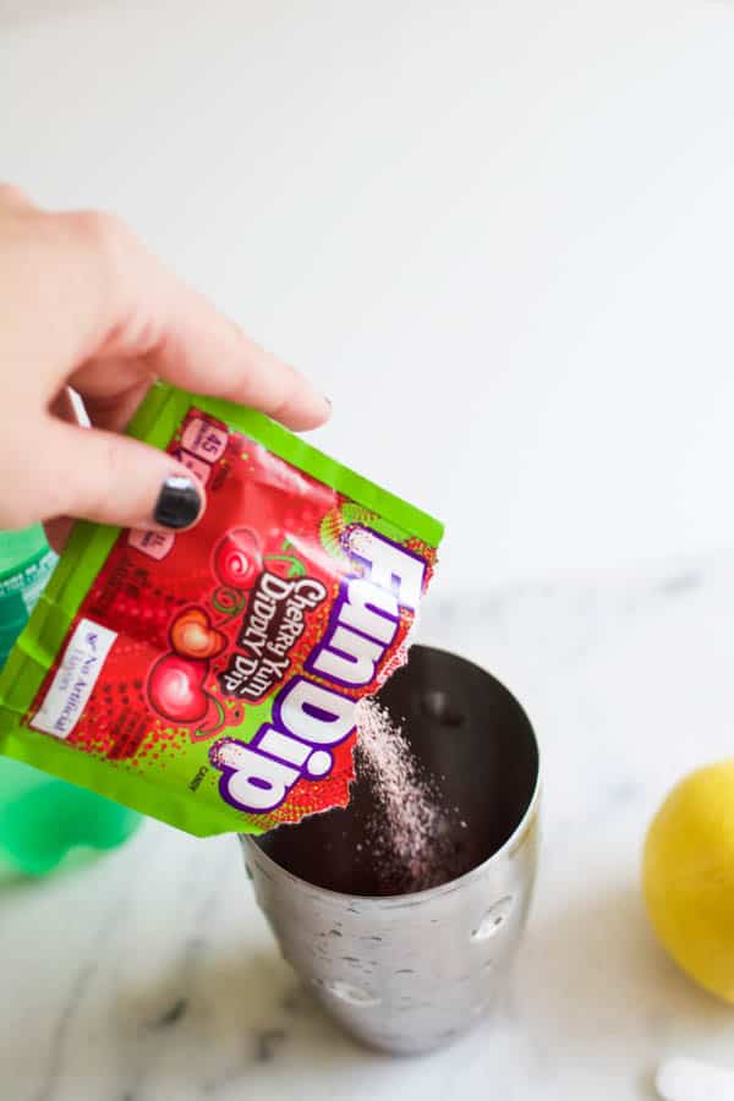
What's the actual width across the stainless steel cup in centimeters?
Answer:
8.4 centimetres
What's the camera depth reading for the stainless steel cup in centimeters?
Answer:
46.9 centimetres
